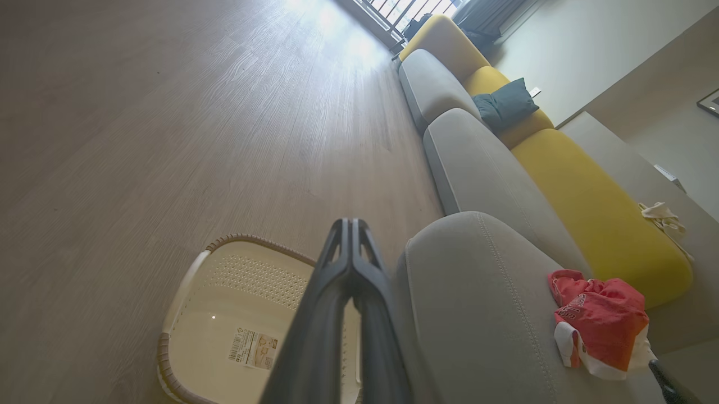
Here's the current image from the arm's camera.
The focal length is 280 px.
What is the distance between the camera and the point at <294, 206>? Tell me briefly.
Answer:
Measured from the camera, the point at <294, 206> is 30 in away.
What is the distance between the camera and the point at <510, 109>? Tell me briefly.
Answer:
Measured from the camera, the point at <510, 109> is 70 in away.
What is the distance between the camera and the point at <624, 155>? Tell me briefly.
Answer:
Measured from the camera, the point at <624, 155> is 56 in away.
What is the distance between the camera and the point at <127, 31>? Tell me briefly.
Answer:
Measured from the camera, the point at <127, 31> is 29 in away.
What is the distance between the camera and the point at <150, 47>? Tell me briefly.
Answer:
Measured from the camera, the point at <150, 47> is 30 in away.
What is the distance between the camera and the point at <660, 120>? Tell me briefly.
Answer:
Measured from the camera, the point at <660, 120> is 61 in away.
